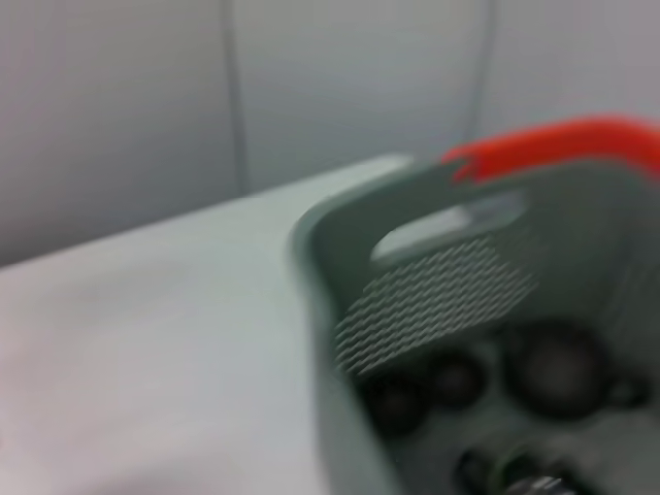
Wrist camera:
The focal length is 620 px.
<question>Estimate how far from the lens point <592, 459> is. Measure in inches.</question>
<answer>17.1 in</answer>
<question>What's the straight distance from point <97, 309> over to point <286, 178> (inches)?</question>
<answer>12.0 in</answer>
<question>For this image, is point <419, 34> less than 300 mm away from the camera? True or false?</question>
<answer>false</answer>
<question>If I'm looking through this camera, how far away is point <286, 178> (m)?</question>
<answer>0.773 m</answer>
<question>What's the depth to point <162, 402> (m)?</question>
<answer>0.474 m</answer>
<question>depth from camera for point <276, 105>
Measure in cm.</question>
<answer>70.7 cm</answer>
